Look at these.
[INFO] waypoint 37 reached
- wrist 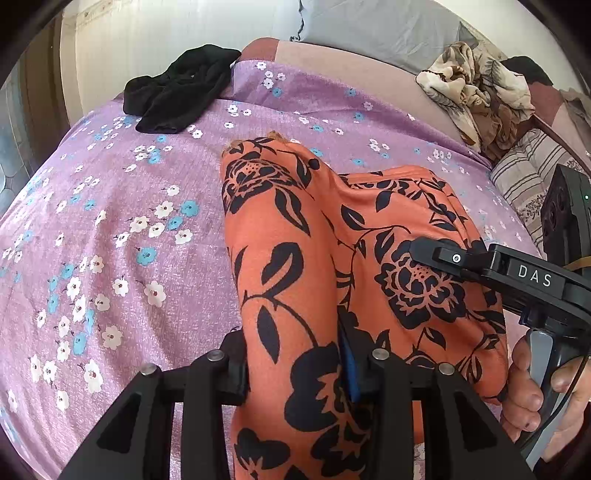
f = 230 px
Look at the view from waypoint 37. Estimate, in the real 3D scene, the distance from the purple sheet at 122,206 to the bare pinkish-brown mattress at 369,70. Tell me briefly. approx 621 millimeters
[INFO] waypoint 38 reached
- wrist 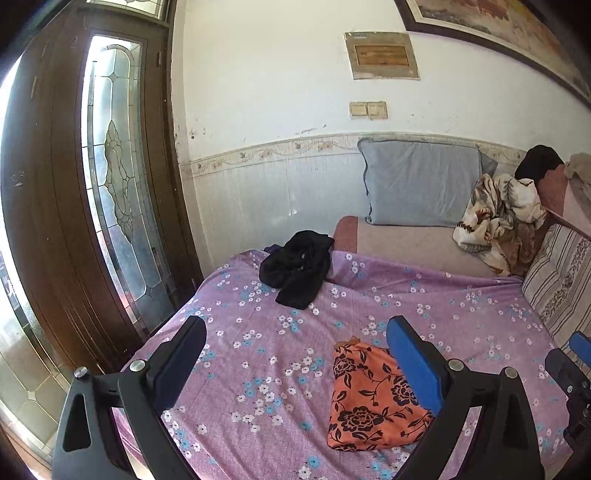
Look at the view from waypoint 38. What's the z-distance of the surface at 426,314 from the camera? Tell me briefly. The surface at 426,314 sits about 620 millimeters away.
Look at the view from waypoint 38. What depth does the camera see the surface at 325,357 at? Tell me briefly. 540 millimeters from the camera.
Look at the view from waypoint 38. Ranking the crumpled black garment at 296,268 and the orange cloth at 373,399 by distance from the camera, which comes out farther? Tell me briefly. The crumpled black garment is deeper.
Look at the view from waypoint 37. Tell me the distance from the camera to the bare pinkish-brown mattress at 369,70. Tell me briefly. 422 millimeters or so.
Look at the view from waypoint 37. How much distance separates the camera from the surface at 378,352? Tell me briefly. I'd estimate 76 millimeters.
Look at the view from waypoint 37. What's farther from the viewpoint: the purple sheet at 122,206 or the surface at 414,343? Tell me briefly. Farther: the purple sheet at 122,206
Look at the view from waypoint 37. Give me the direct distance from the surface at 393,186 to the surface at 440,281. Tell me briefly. Around 97 millimeters, point to point.
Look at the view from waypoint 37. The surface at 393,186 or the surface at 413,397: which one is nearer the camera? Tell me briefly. The surface at 413,397 sits closer.
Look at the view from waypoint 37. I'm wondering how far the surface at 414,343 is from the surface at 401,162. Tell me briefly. Around 380 millimeters, point to point.
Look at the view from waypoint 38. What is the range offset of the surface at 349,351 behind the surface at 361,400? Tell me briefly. By about 118 millimeters.
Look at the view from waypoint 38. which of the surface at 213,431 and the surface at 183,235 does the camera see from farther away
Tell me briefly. The surface at 183,235 is the farther one.
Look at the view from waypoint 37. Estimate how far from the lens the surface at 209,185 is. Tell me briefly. 259 millimeters or so.
